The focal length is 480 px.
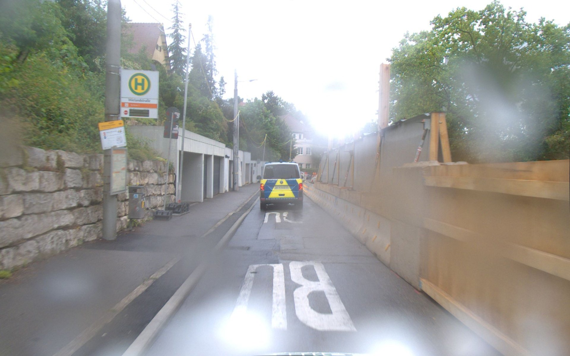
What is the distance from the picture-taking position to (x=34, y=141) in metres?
8.24

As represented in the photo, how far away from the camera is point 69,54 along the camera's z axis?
1531 centimetres

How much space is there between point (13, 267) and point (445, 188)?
5715mm

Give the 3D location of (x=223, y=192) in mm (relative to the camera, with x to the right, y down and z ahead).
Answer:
(-4144, 1065, 30136)

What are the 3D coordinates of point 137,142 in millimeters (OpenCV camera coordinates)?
(-4732, -963, 14856)

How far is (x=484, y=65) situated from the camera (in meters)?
31.9

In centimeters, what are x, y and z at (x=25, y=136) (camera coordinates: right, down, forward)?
(-419, -58, 761)

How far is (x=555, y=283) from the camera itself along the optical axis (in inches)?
141

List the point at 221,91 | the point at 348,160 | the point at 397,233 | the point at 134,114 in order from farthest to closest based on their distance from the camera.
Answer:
the point at 221,91
the point at 348,160
the point at 134,114
the point at 397,233

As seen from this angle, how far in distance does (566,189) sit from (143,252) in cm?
661

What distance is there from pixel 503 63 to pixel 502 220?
2883 centimetres

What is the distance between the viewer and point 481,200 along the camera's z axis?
4931mm

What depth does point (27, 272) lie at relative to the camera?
20.9ft

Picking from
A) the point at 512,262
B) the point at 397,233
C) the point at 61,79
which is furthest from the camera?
the point at 61,79

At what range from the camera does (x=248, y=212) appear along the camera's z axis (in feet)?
57.4

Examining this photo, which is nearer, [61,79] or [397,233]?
[397,233]

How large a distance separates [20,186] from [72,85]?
18.5 feet

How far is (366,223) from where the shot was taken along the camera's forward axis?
1127 cm

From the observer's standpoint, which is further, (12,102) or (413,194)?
(12,102)

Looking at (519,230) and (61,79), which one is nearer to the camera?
(519,230)

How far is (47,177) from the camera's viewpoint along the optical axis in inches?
306

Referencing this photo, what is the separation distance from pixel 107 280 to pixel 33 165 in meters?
2.67

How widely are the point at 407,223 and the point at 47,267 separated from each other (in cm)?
519
